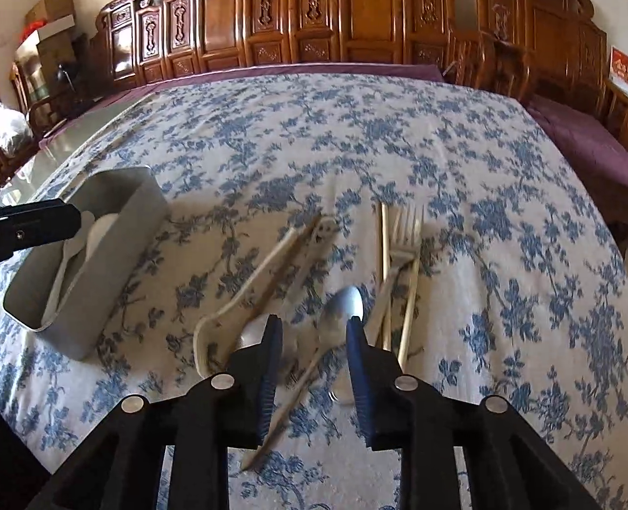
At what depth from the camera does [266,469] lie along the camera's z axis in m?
0.15

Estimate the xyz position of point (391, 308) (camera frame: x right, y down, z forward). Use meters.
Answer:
(0.058, 0.040, 0.214)

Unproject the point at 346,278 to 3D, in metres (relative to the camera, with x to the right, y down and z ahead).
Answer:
(0.026, 0.019, 0.235)

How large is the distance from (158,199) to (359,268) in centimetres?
21.9

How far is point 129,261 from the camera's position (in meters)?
0.25

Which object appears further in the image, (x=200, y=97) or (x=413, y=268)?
(x=200, y=97)

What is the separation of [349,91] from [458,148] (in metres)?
0.26

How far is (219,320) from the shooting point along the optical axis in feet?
0.71

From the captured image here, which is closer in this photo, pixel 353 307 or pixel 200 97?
pixel 353 307

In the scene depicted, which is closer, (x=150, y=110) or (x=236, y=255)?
(x=236, y=255)

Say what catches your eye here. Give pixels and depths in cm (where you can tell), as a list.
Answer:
- cream spoon [207,327]: 21.4 cm
- metal spoon [340,313]
- tablecloth [486,236]: 25.3 cm
- wooden chopstick [290,403]: 17.4 cm
- gold fork [406,236]: 25.8 cm

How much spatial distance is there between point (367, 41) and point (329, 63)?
20.2 cm

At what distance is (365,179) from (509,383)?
24.7 centimetres

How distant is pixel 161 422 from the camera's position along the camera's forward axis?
6.7 cm

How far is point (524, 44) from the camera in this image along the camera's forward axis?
2.587 feet

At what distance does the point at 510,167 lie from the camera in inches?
12.86

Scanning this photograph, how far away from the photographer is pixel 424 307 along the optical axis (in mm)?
212

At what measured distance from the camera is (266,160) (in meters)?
0.36
